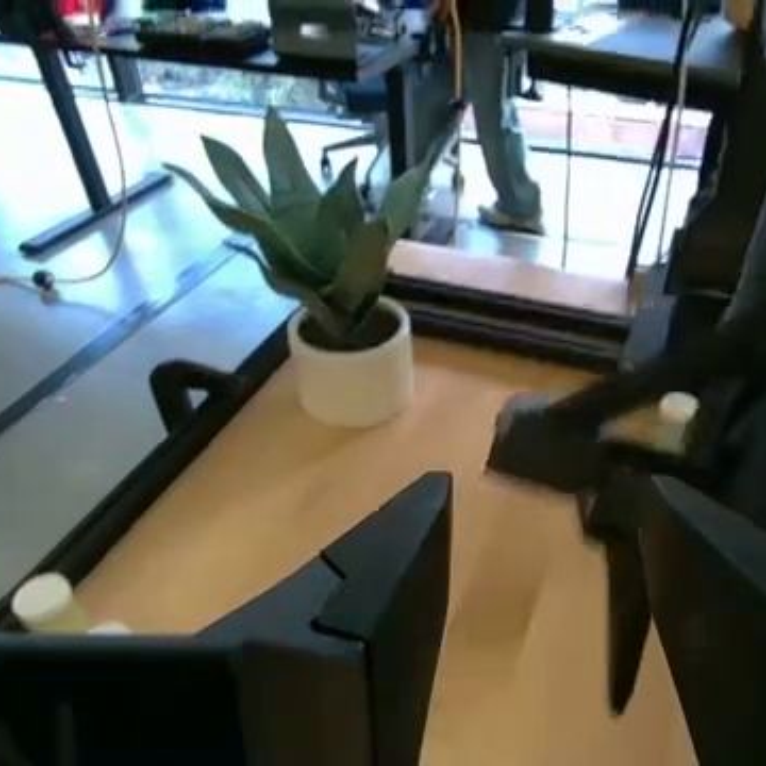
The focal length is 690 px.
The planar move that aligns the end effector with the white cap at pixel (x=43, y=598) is 26 cm left and 18 cm down.
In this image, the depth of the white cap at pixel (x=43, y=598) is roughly 38 cm.
